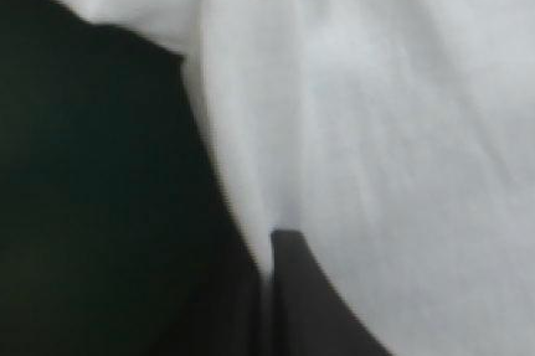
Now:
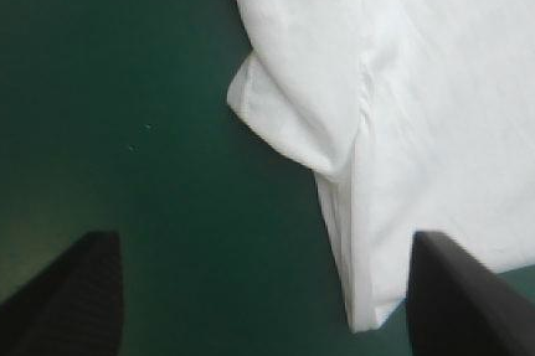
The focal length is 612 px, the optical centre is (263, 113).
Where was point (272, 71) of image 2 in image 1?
out of view
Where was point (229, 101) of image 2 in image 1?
out of view
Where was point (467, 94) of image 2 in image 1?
out of view
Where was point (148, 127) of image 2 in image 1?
out of view
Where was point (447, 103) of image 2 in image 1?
out of view
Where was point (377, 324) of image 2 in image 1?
out of view
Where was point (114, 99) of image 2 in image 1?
out of view
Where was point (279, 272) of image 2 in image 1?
out of view
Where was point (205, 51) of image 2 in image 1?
out of view
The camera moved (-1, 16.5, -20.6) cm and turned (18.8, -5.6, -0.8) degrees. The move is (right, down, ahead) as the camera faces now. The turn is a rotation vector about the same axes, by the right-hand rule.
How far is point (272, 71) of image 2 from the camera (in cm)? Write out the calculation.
In image 1: out of view, so can't triangulate
Depth ≈ 27.9 cm
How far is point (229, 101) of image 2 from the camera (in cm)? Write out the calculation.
In image 1: out of view, so can't triangulate
Depth ≈ 29.7 cm
